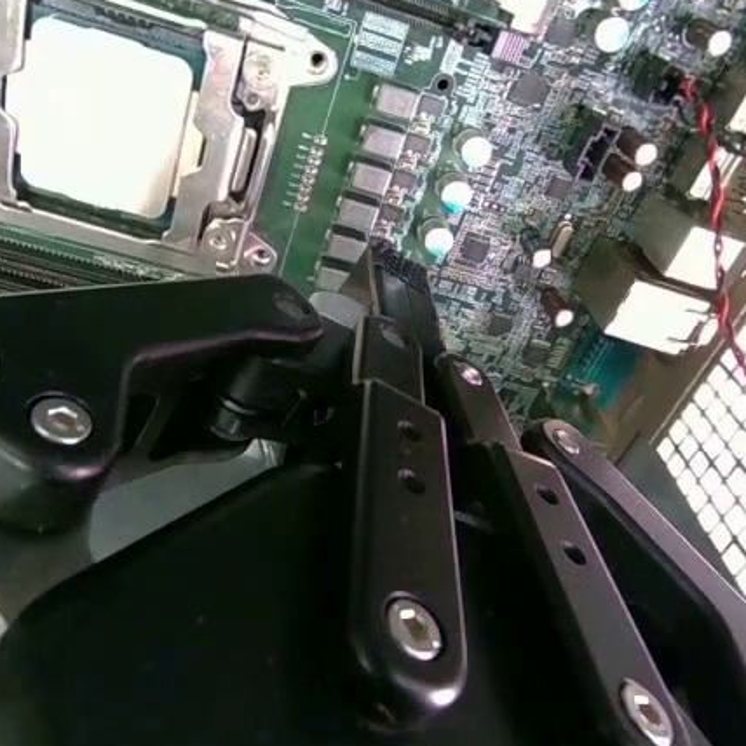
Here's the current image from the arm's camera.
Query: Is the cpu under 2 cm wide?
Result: no
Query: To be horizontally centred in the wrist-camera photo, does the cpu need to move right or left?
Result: right
